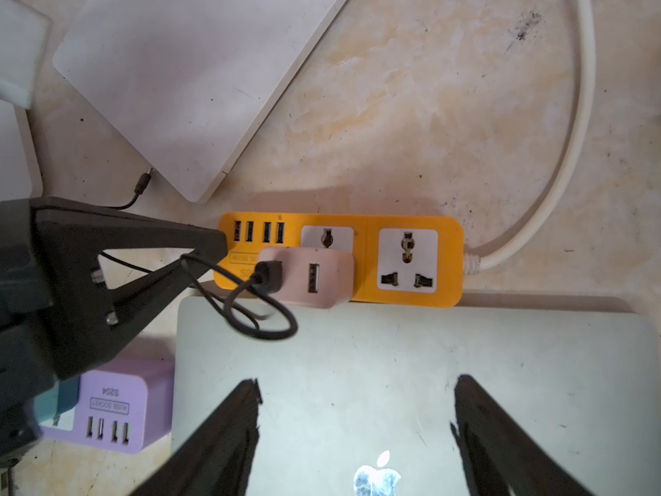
- In terms of distance to the camera, which is greater: the silver laptop @ [426, 343] or the pale pink laptop charger @ [310, 276]?
- The silver laptop
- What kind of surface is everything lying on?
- A beige, marble-look surface
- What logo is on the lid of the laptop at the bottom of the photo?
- An apple with a bite missing
- Could you estimate how much farther the spot at pixel [491, 36] is from the camera than the orange power strip @ [450, 257]? (Unit: cm)
- 3.1 cm
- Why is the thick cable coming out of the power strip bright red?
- The thick cable isn't red; it's white.
